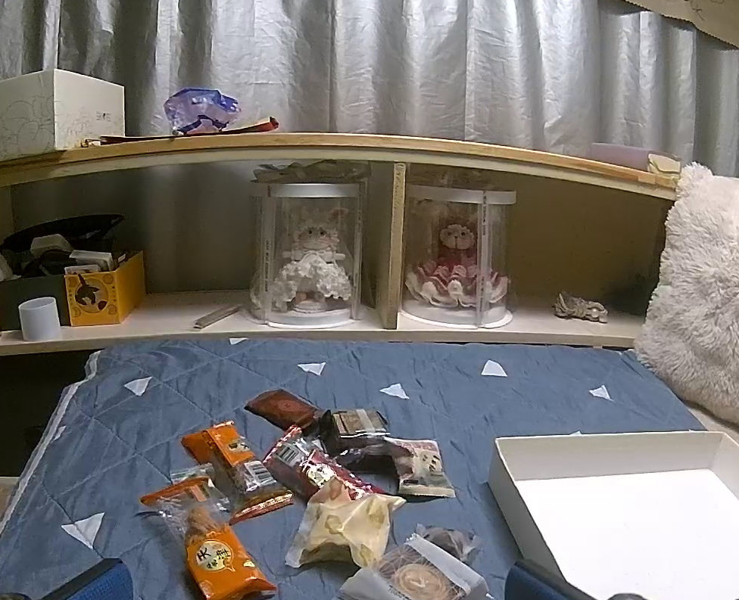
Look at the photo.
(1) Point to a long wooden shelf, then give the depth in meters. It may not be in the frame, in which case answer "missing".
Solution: (x=321, y=327), 0.838 m
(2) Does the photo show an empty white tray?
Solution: Yes
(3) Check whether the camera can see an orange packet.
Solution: Yes
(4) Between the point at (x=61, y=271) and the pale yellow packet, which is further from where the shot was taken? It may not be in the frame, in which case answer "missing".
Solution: point at (x=61, y=271)
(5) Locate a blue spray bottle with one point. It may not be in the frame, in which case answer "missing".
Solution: missing
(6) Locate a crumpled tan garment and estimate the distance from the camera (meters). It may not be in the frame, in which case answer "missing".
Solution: missing
